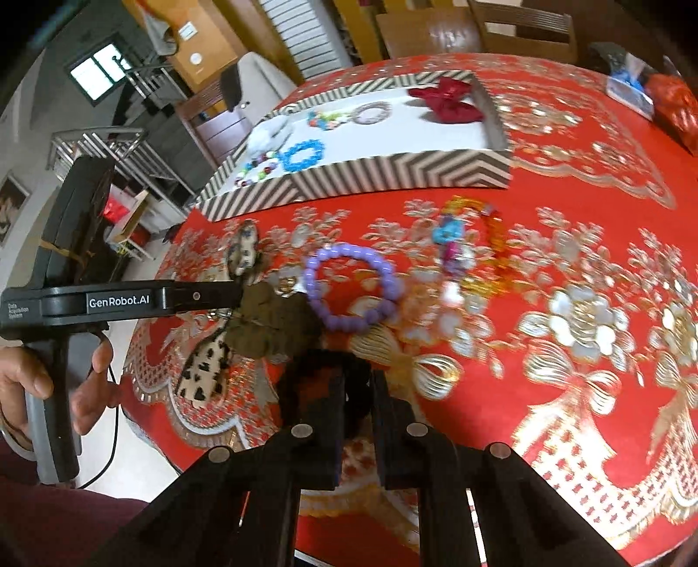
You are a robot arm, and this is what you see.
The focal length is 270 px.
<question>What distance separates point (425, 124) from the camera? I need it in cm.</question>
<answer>It's about 23.6 cm away.</answer>
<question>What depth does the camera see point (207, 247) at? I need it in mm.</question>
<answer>Maybe 272 mm.</answer>
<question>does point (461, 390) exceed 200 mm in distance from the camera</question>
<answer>no</answer>
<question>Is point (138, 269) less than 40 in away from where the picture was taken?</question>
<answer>no</answer>
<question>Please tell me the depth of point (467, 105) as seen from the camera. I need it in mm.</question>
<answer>Approximately 209 mm.</answer>
